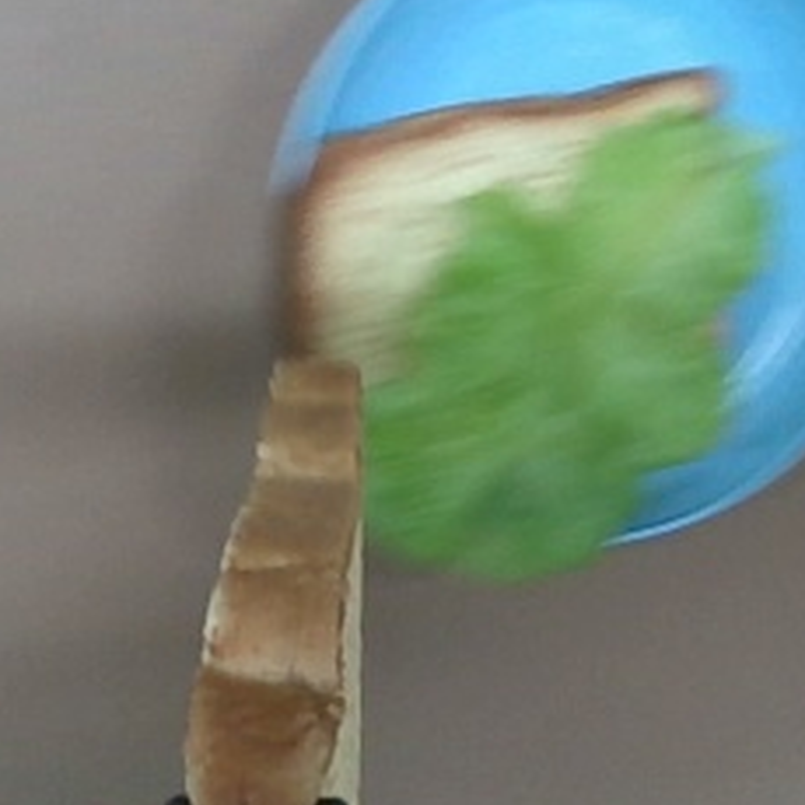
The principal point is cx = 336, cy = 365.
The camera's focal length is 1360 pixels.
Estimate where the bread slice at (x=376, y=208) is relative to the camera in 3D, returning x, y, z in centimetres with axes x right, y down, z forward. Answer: 1.1, -4.3, 37.6
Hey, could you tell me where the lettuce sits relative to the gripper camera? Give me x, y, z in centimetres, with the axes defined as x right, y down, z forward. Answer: 6.1, 0.3, 36.9
